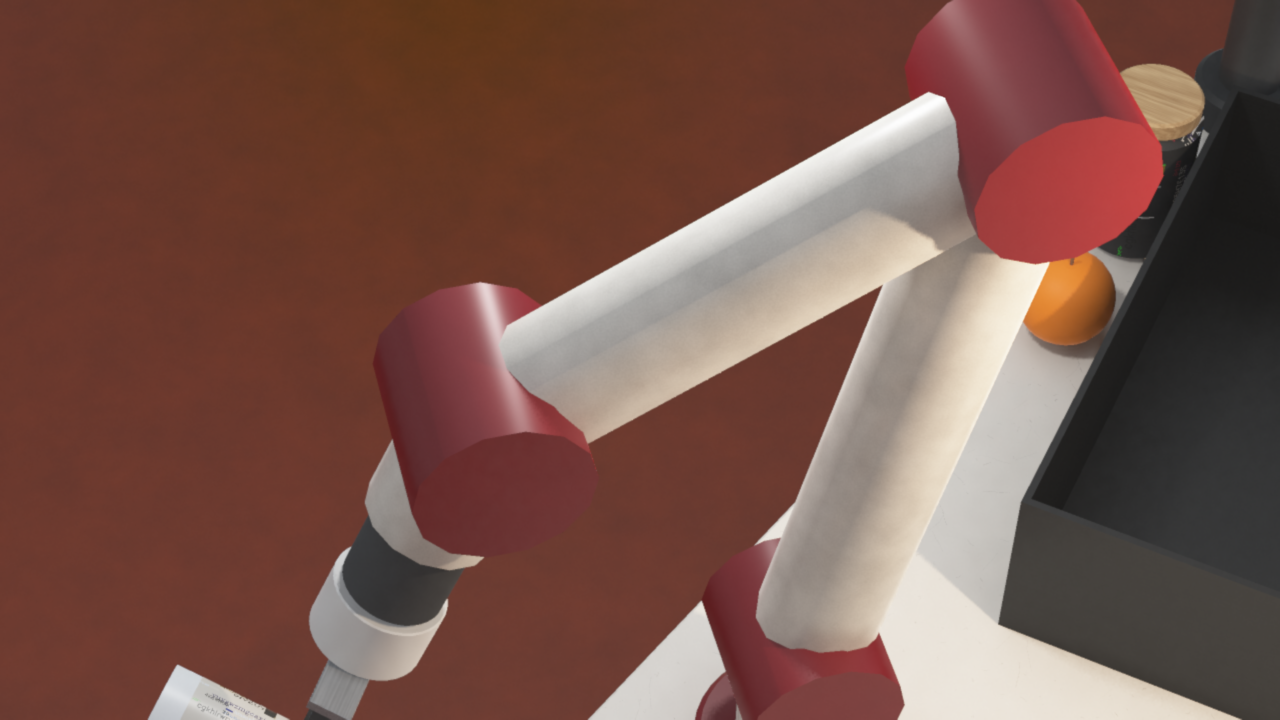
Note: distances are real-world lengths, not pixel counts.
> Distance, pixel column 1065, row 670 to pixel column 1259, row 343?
1 foot
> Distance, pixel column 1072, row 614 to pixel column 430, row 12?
5 feet
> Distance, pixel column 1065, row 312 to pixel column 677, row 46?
4 feet
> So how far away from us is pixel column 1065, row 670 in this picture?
5 feet
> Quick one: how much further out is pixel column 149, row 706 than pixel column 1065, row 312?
2 feet
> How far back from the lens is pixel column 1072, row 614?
5 feet
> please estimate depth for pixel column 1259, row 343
6 feet
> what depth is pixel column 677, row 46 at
10 feet
